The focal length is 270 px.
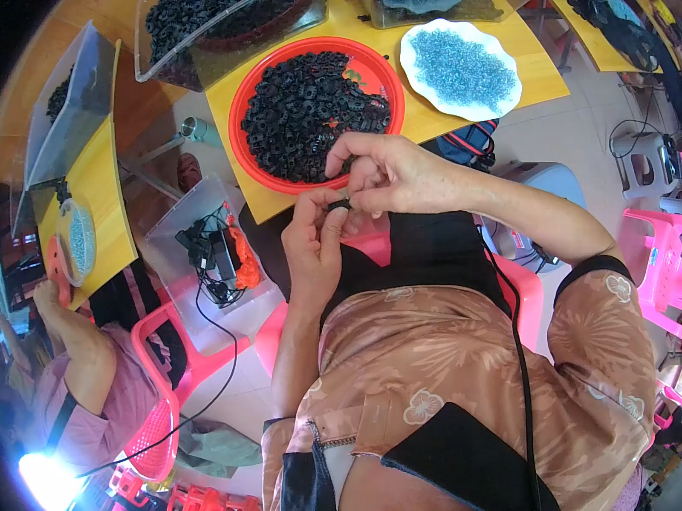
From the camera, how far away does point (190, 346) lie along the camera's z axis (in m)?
0.682

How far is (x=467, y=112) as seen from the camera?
0.968 feet

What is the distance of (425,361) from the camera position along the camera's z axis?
0.748ft

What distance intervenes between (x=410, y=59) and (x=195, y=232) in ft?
2.166

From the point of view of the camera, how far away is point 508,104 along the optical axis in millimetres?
279

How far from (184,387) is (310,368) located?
0.644 meters

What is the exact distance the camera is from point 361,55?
0.298m

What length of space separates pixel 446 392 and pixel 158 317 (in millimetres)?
681

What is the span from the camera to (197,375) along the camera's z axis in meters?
0.711

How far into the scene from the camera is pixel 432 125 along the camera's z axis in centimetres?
32.5

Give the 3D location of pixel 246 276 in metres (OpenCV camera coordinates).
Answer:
(-0.233, 0.050, 0.622)

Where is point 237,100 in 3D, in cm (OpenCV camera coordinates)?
(-15.8, -22.6, 31.8)

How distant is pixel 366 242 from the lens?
57.1 centimetres

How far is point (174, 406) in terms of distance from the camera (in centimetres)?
47.3

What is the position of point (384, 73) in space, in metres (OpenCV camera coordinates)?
(0.052, -0.252, 0.298)

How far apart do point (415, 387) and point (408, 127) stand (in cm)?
33.0
